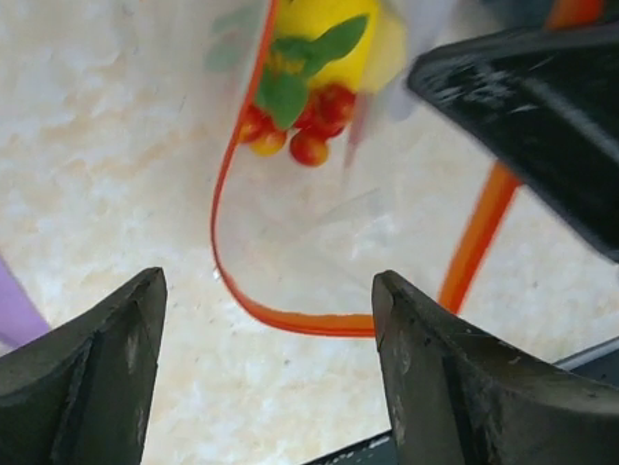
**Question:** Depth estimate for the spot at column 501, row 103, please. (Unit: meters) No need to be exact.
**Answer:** ~0.16 m

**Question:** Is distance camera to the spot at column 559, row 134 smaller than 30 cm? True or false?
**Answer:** true

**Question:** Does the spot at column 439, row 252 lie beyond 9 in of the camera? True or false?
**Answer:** true

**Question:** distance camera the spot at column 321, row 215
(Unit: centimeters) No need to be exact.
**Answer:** ~40 cm

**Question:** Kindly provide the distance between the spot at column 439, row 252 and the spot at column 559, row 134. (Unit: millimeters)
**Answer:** ~314 mm

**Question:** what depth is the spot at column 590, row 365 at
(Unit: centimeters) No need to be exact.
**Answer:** ~57 cm

